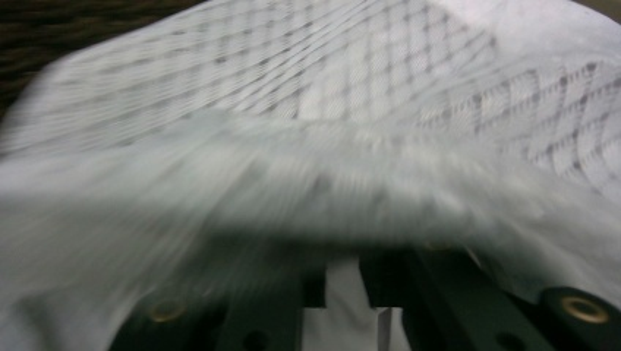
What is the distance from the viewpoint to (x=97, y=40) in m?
0.134

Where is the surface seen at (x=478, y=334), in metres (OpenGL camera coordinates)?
(0.025, -0.024, -0.047)

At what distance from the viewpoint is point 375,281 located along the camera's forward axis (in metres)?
0.077

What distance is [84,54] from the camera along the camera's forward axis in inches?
5.18

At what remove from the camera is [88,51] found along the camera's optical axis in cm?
13.3

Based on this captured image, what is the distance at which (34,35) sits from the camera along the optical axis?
0.124 m

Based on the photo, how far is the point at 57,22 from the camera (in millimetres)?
128

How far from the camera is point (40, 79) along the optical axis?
0.119m

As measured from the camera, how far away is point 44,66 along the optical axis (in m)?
0.126

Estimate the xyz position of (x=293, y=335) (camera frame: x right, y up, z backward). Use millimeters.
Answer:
(-2, -24, -47)

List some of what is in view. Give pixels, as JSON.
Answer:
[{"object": "cloth", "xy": [330, 132]}]
